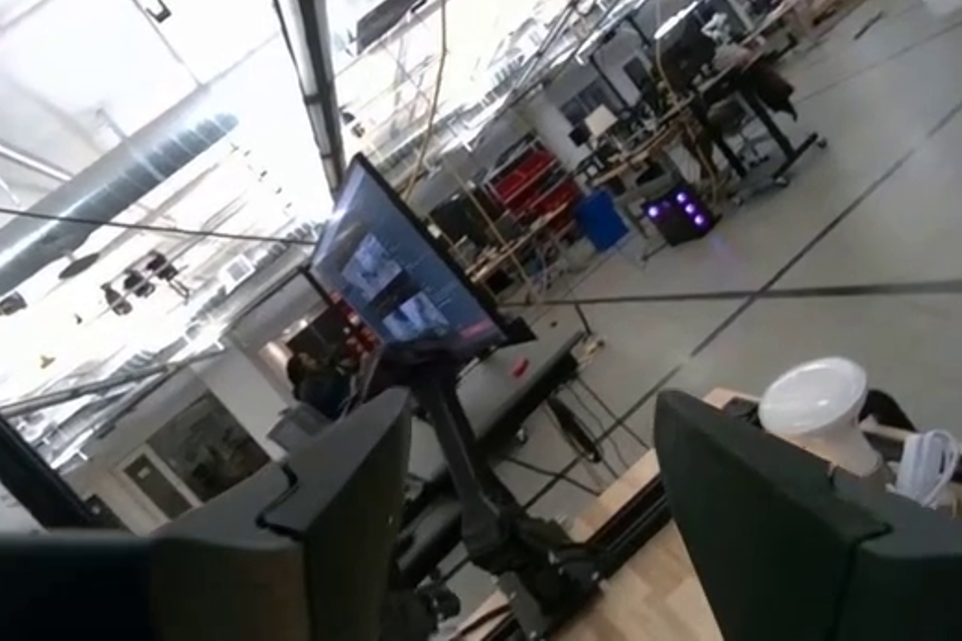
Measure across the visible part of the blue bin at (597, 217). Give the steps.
Actual size ≈ 50.3 cm
Edges: (588, 196), (613, 246)
Size in the image = √((613 − 588)² + (246 − 196)²) = 56 px
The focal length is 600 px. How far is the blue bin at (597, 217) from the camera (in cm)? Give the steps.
Distance = focal length × actual size ÷ size in the image = 600 × 50.3 ÷ 56 = 538.9 cm
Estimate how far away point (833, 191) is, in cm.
375.5
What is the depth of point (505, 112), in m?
5.120
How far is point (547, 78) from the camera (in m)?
5.079
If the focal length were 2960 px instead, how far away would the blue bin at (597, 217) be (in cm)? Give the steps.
Distance = focal length × actual size ÷ size in the image = 2960 × 50.3 ÷ 56 = 2658.7 cm
